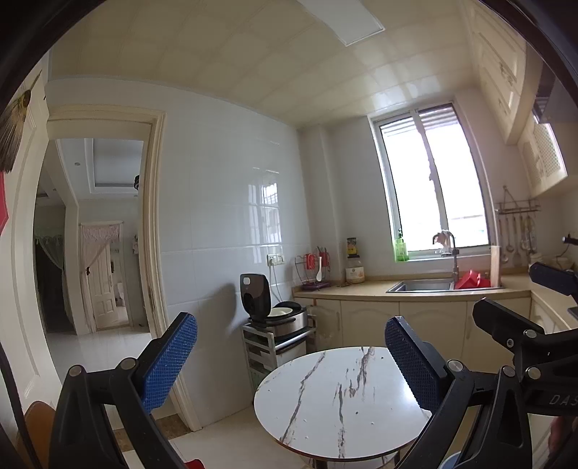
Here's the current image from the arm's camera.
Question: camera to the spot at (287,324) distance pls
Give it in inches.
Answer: 53.4 in

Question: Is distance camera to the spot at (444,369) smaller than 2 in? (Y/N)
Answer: N

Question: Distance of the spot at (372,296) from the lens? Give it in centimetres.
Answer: 130.4 cm

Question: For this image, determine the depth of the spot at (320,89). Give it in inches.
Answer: 57.3 in

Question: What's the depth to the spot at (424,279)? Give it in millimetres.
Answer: 1497 mm

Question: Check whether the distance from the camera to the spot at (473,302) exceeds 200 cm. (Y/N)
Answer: N

